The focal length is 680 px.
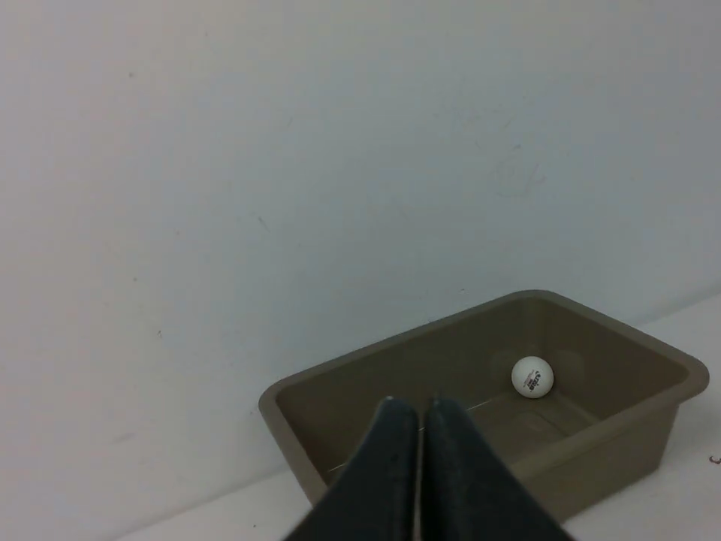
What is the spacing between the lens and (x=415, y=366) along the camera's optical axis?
2.063ft

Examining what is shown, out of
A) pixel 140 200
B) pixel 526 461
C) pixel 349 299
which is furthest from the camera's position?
pixel 349 299

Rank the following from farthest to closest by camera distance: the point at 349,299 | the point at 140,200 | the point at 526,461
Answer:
the point at 349,299, the point at 140,200, the point at 526,461

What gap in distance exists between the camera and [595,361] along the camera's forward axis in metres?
0.600

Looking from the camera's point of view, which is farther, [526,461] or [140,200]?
[140,200]

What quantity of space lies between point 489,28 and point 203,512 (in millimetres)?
474

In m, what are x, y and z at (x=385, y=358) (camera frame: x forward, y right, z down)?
(0.615, 0.023, 0.080)

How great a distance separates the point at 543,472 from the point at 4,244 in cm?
38.9

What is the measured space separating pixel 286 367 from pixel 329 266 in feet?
0.325

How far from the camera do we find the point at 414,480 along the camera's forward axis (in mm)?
96

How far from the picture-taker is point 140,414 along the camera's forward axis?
0.565m

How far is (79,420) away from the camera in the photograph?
547 mm

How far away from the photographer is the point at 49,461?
54.9cm

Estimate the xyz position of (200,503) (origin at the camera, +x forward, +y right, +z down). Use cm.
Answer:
(61.2, -14.2, 20.6)

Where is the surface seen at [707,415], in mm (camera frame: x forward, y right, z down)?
(597, 315, 131)

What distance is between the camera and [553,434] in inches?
23.75

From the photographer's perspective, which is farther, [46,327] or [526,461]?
[46,327]

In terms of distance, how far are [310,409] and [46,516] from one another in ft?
0.734

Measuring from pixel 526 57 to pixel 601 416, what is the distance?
326 mm

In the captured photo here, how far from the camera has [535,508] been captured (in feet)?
0.263

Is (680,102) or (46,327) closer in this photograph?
(46,327)

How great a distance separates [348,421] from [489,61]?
0.339 metres

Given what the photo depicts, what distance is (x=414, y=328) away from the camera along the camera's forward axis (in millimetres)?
633
